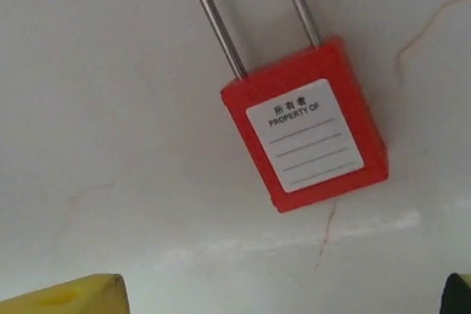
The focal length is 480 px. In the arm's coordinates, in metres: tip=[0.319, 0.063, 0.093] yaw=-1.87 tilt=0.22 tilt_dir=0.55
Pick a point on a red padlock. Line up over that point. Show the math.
Red padlock: at (307, 140)
Spot straight below the gripper: (319, 173)
Gap right in the picture ≈ -0.004 m
Gap up in the picture ≈ 0.011 m
Picture right, in the arm's axes = (cos(yaw), sin(yaw)) = (cos(-1.87), sin(-1.87)) = (-0.295, -0.956)
Picture up, in the arm's axes = (-sin(yaw), cos(yaw)) = (0.956, -0.295)
Move = gap right × picture right + gap up × picture up = -0.004 × (-0.295, -0.956) + 0.011 × (0.956, -0.295) = (0.012, 0.001) m
New position = tip + move = (0.319, 0.063) + (0.012, 0.001) = (0.331, 0.064) m
Distance to move = √(0.012² + 0.001²) = 0.012 m
Lined up to begin with (within 0.02 m)? 0.012 < 0.02, so yes
